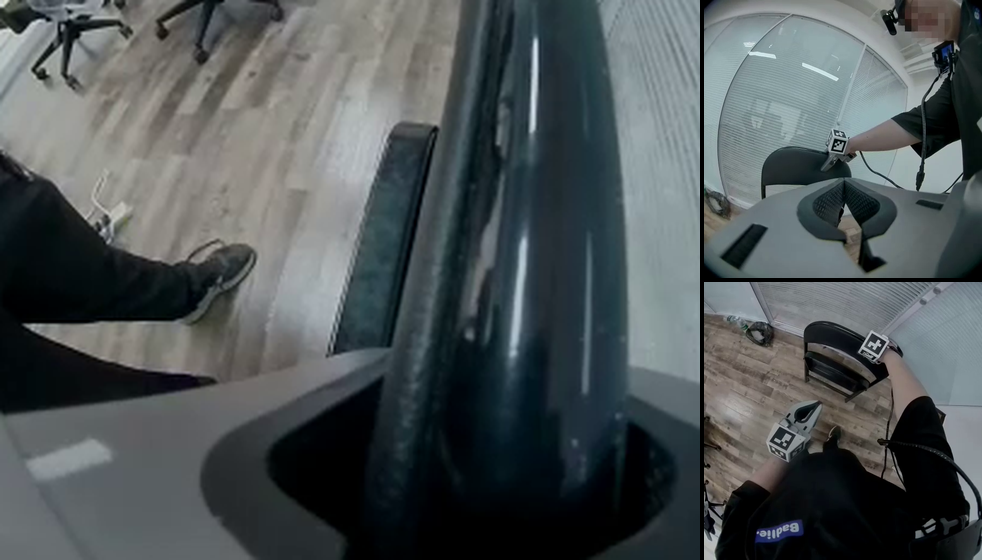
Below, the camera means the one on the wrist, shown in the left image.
Q1. please estimate depth for the point at x=312, y=71
Give it in m. No need to be exact.
A1. From the lens, the point at x=312, y=71 is about 1.3 metres away.

Q2. please estimate depth for the point at x=334, y=49
Give it in m. No need to be exact.
A2. From the lens, the point at x=334, y=49 is about 1.3 metres away.

Q3. please estimate depth for the point at x=442, y=63
Give it in m. No need to be exact.
A3. From the lens, the point at x=442, y=63 is about 1.2 metres away.

Q4. please estimate depth for the point at x=230, y=76
Give it in m. No need to be exact.
A4. From the lens, the point at x=230, y=76 is about 1.4 metres away.

